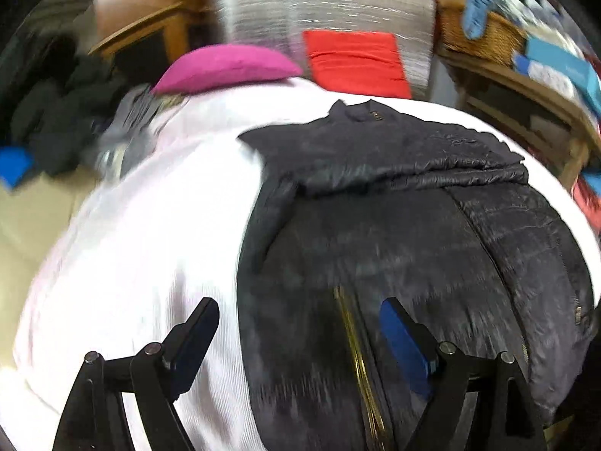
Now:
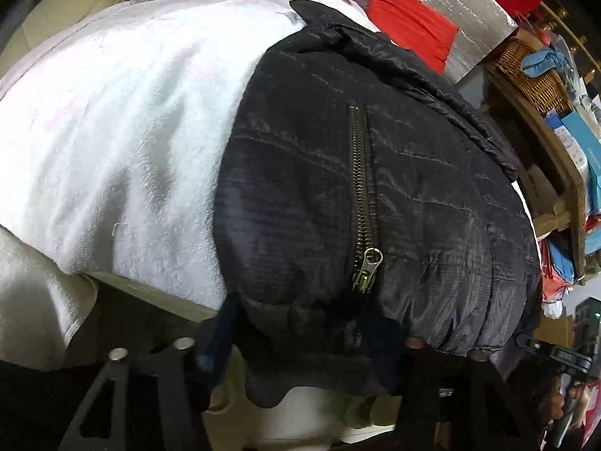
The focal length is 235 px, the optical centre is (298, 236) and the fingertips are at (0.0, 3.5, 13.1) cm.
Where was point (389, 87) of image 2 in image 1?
[367, 207]
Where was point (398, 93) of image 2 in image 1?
[380, 201]
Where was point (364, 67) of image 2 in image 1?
[335, 196]
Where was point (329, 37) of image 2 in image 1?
[286, 194]
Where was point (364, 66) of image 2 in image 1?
[333, 196]
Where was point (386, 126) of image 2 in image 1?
[376, 286]
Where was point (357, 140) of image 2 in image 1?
[353, 345]
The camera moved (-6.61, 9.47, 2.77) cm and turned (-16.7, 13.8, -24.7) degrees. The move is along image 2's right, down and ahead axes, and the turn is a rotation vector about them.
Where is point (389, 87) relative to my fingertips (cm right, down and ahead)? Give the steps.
Same point in image 1: (367, 207)
Lens distortion: too large to triangulate
Estimated depth ~ 21.4 cm
Right of the camera ~ 10.4 cm
Down from the camera ~ -17.0 cm
From the fingertips = (right, down, depth) - fingertips = (10.4, -17.0, 21.4) - (0.0, 3.5, 13.1) = (10.4, -20.5, 8.3) cm
Between the fingers? no
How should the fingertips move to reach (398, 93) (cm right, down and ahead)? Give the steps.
Same point in image 1: (380, 201)
Lens distortion: too large to triangulate
Estimated depth ~ 21.9 cm
Right of the camera ~ 11.8 cm
Down from the camera ~ -16.8 cm
From the fingertips = (right, down, depth) - fingertips = (11.8, -16.8, 21.9) - (0.0, 3.5, 13.1) = (11.8, -20.3, 8.8) cm
Between the fingers? no
